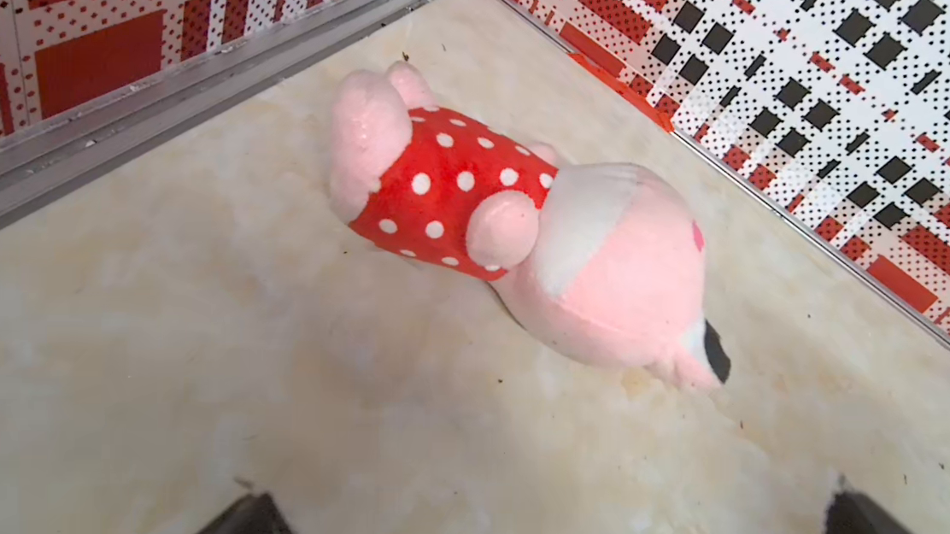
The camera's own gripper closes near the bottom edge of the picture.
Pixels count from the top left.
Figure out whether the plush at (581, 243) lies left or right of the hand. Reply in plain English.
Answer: Relative to the gripper, the plush at (581, 243) is on the right.
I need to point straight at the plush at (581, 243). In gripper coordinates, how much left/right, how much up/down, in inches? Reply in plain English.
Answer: In the gripper's frame, pointing the fingers straight at the plush at (581, 243) calls for a shift of 0.6 inches to the right and 1.4 inches down.
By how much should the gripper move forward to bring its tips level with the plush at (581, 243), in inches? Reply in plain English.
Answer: Ignoring sideways offset, the plush at (581, 243) is ahead of the fingertips along the gripper's pointing direction by 5.7 inches.
